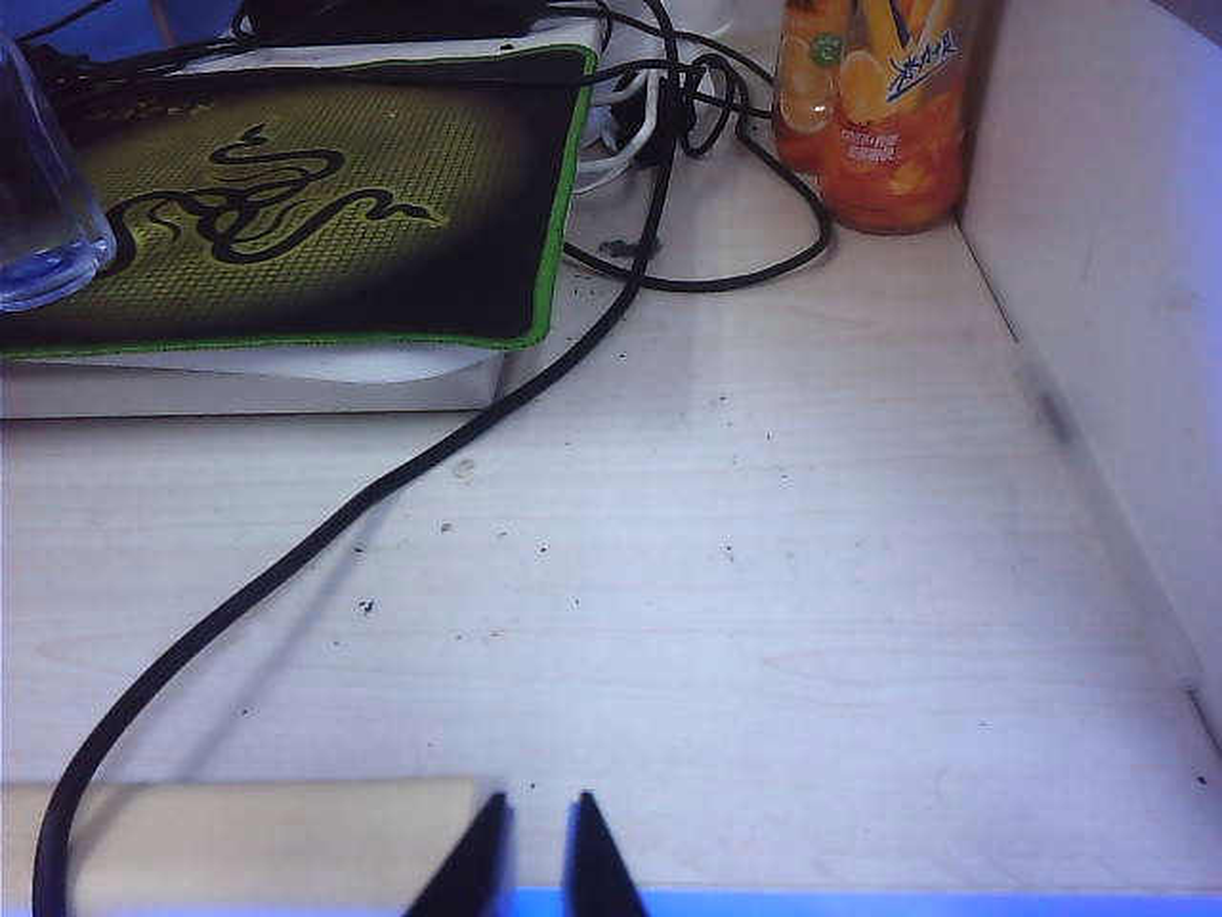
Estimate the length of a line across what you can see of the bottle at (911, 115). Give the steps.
Physical size ≈ 5.4 cm
Edges: (834, 109), (960, 119)
Apparent size = √((960 - 834)² + (119 - 109)²) = 126 px
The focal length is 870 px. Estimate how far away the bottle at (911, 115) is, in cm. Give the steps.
Depth = focal length × physical size / apparent size = 870 × 5.4 / 126 = 37.3 cm
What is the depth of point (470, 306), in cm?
26.9
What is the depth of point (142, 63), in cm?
45.7
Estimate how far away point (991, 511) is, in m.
0.28
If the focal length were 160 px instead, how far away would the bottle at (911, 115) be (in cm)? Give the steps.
Depth = focal length × physical size / apparent size = 160 × 5.4 / 126 = 6.9 cm
